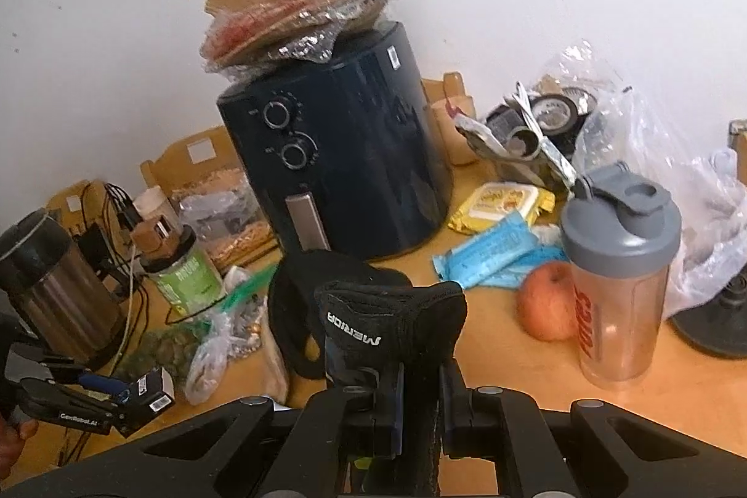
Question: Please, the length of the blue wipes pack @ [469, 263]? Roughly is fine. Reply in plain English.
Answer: 116 millimetres, roughly.

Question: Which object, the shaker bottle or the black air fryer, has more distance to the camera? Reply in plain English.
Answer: That's the black air fryer.

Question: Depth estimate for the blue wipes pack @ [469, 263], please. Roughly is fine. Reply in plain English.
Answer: Estimated at 516 millimetres.

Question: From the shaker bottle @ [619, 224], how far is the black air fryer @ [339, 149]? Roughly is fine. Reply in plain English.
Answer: 330 millimetres

